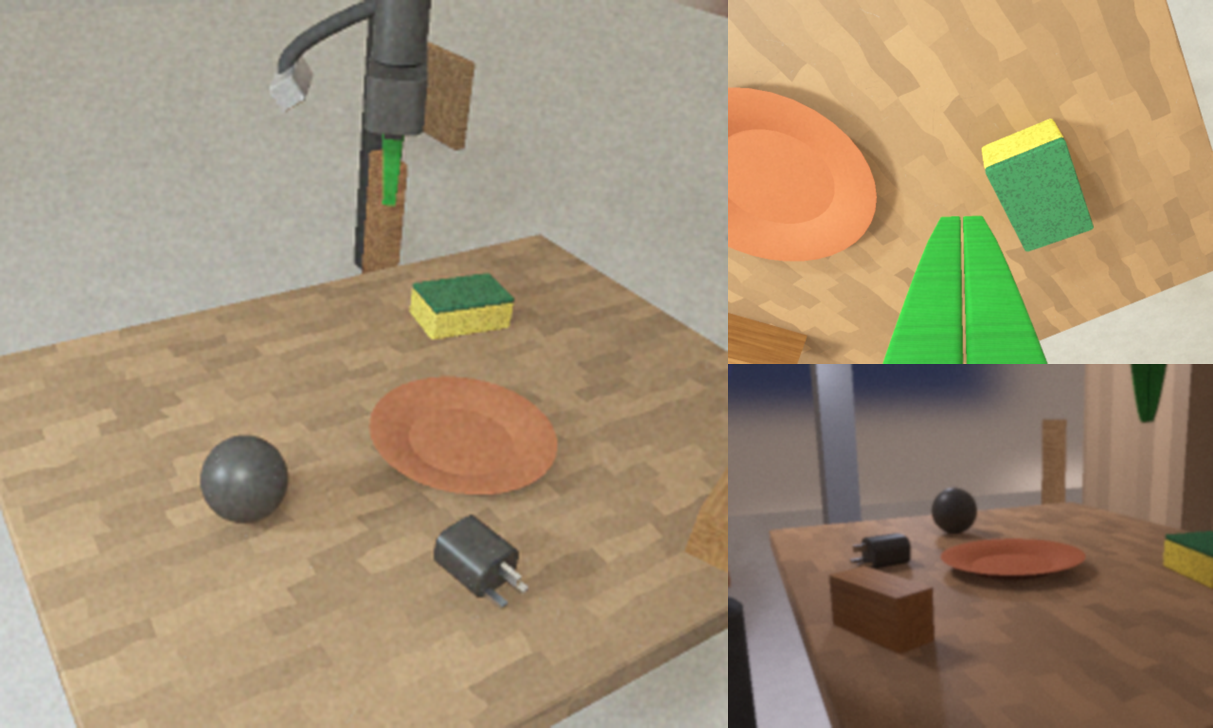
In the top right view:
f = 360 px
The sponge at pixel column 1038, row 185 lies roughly 15.0 cm from the fingertips.
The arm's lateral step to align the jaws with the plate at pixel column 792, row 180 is 13.6 cm left.
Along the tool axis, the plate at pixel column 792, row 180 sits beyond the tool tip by 15.1 cm.
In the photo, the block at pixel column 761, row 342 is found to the left of the gripper.
